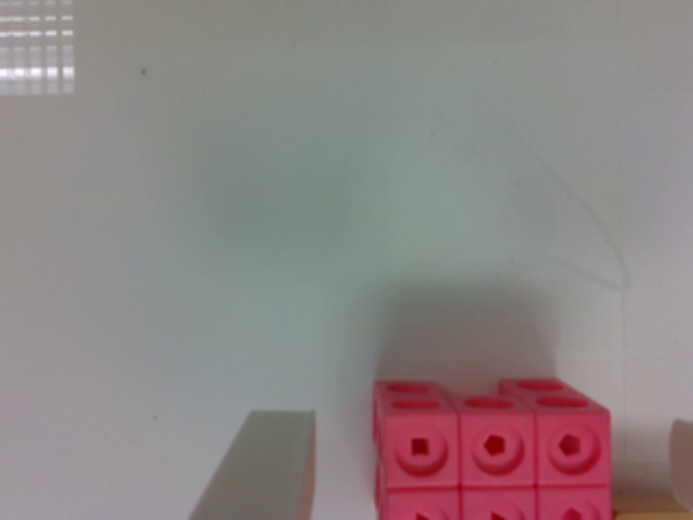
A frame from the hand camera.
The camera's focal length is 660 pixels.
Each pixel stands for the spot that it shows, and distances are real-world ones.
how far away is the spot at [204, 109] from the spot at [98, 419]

About 0.096 m apart.

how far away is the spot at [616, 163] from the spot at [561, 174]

About 0.017 m apart.

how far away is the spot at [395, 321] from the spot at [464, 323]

About 0.021 m apart.

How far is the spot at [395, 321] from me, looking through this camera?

Somewhere near 0.199 m.

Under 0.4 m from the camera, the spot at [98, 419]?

Yep.

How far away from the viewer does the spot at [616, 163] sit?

Somewhere near 0.201 m.

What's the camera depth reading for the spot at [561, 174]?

About 0.200 m.

